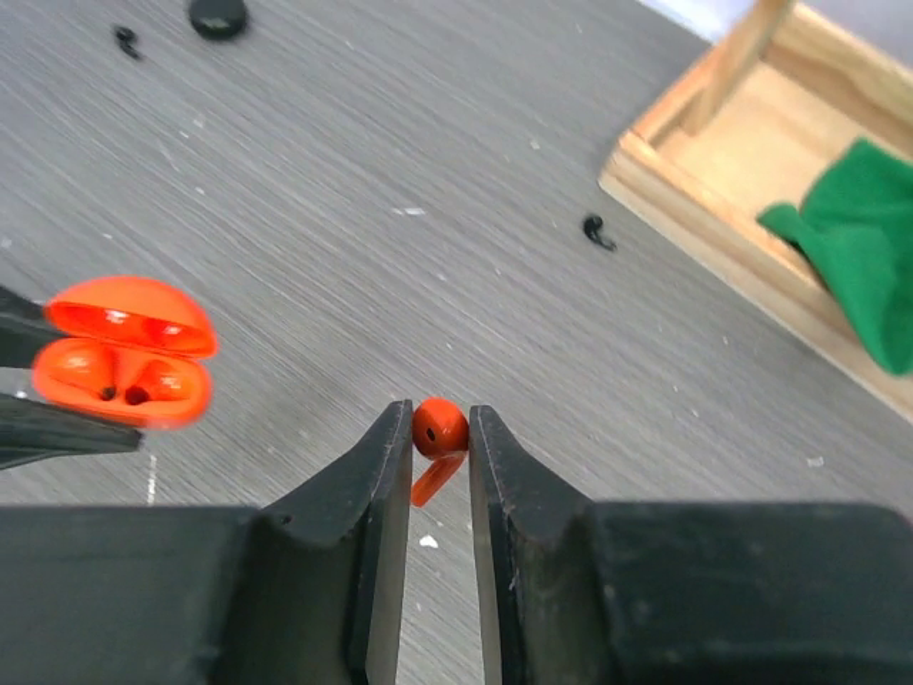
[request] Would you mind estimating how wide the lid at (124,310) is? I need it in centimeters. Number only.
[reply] 2.1
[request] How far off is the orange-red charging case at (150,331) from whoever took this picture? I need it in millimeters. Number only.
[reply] 169
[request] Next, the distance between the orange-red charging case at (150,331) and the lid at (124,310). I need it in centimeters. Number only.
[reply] 0.9
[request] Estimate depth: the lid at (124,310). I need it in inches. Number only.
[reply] 6.5
